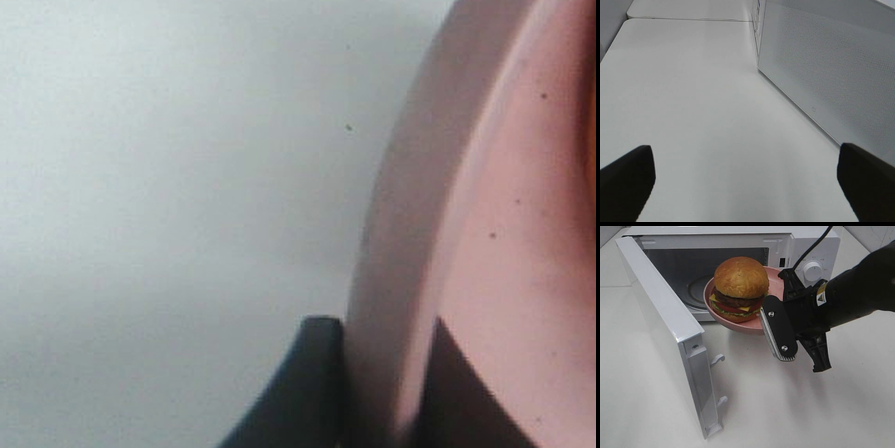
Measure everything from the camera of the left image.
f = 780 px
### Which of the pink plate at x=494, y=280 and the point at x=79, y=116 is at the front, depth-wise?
The pink plate at x=494, y=280.

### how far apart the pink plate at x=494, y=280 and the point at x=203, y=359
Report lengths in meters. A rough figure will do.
Roughly 0.14 m.

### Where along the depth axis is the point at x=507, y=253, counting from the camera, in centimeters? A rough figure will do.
Roughly 14 cm.

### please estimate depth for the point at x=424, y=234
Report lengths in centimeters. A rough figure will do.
Roughly 9 cm.

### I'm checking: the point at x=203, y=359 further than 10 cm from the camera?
Yes.

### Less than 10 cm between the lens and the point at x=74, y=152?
No.

